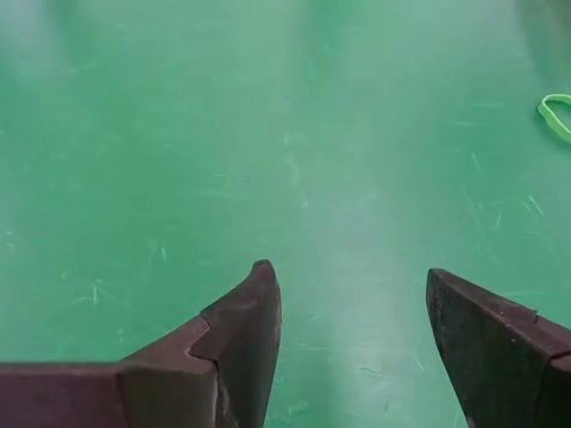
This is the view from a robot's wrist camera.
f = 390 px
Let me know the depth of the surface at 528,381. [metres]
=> 0.061 metres
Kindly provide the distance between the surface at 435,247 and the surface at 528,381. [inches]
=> 6.1 inches
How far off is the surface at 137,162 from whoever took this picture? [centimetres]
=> 22.8 centimetres
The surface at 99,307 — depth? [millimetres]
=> 191 millimetres
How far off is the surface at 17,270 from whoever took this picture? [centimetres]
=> 19.9 centimetres
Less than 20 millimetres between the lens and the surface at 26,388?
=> No
